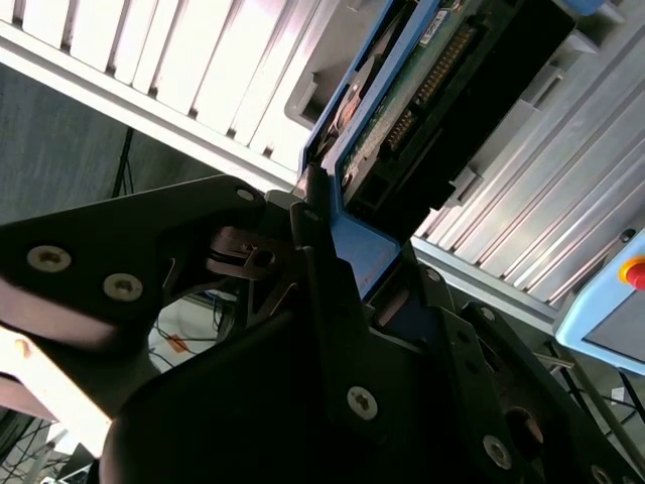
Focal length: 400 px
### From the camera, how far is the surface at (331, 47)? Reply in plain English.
Measured from the camera, the surface at (331, 47) is 0.346 m away.

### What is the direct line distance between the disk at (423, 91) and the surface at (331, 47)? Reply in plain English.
Straight-line distance, the disk at (423, 91) to the surface at (331, 47): 0.265 m.

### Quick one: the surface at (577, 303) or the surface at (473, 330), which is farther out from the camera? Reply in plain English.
Out of the surface at (473, 330) and the surface at (577, 303), the one further from the camera is the surface at (577, 303).

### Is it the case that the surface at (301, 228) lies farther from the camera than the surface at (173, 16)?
no

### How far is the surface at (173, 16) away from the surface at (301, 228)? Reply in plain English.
The vector from the surface at (173, 16) to the surface at (301, 228) has a length of 0.322 m.

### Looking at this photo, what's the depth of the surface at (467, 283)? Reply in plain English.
The surface at (467, 283) appears at a camera distance of 0.489 m.

